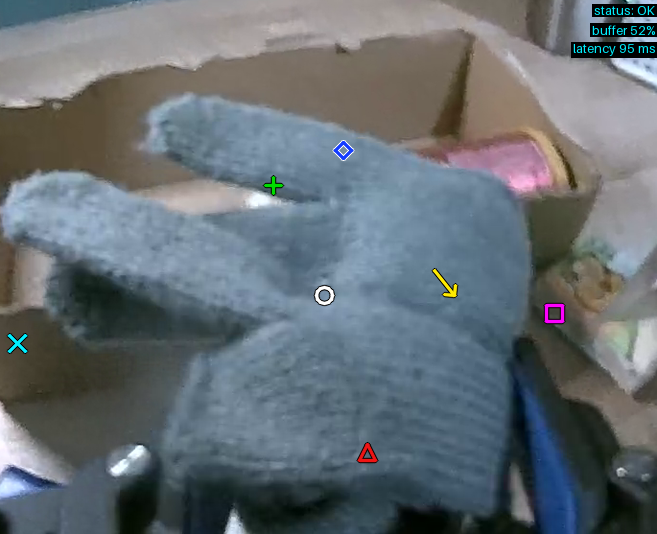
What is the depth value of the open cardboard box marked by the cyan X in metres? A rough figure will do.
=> The open cardboard box marked by the cyan X lies at roughly 0.18 metres from the camera.
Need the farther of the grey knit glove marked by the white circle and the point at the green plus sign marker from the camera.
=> Seen from the camera, of the grey knit glove marked by the white circle and the point at the green plus sign marker the further one is the point at the green plus sign marker.
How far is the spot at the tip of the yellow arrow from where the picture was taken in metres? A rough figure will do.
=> Looking through the camera, the spot at the tip of the yellow arrow is about 0.11 metres away.
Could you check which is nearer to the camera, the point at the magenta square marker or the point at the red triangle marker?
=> In the depth comparison of the point at the magenta square marker and the point at the red triangle marker, the closer one is the point at the red triangle marker.
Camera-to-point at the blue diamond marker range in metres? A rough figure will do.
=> From where the picture was taken, the point at the blue diamond marker is about 0.13 metres away.
